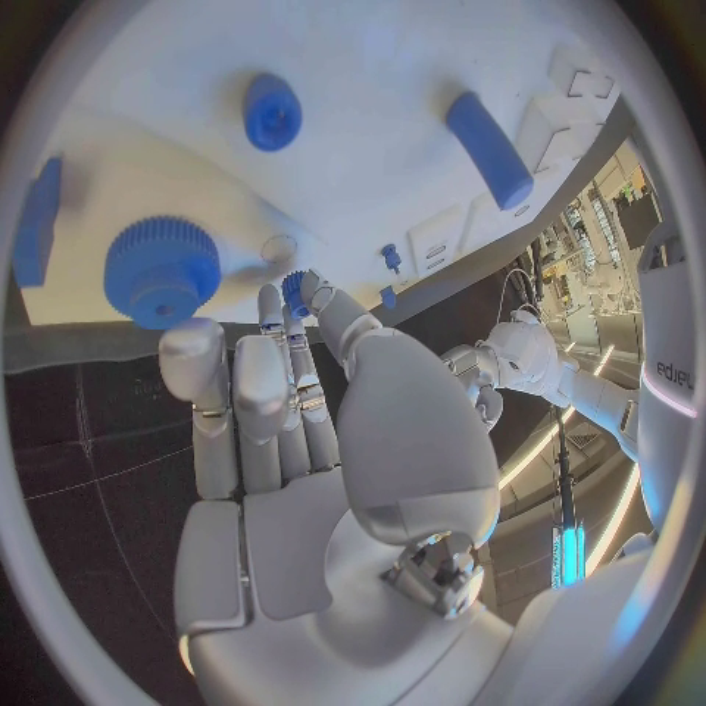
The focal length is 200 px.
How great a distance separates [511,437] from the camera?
107.6cm
